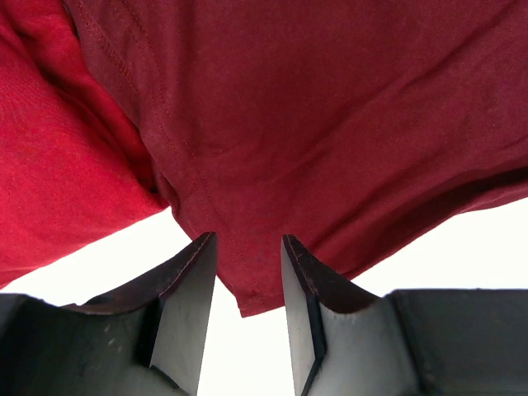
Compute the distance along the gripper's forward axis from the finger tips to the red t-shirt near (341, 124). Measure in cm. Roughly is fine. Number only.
7
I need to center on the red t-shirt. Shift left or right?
right
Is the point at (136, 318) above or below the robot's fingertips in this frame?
below
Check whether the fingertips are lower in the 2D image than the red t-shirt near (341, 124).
yes
